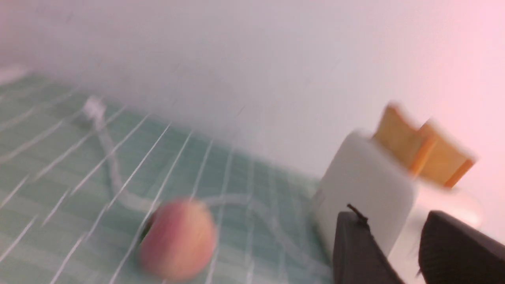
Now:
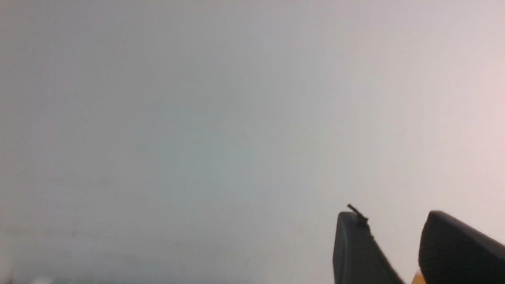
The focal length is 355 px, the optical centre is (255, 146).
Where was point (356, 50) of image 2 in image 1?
out of view
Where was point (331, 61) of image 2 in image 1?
out of view
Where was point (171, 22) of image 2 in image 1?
out of view
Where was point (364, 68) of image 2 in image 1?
out of view
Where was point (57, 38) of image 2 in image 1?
out of view
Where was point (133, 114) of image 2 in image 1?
out of view
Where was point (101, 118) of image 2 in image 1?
out of view
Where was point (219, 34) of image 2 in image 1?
out of view
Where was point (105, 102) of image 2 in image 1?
out of view
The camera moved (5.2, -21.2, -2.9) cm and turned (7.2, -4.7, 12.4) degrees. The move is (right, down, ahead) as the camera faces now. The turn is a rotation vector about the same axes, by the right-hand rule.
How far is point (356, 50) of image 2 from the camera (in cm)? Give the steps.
Match in image 1: out of view, so can't triangulate
Depth ~ 54.0 cm
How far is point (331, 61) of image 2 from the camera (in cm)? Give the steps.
Match in image 1: out of view, so can't triangulate
Depth ~ 54.3 cm
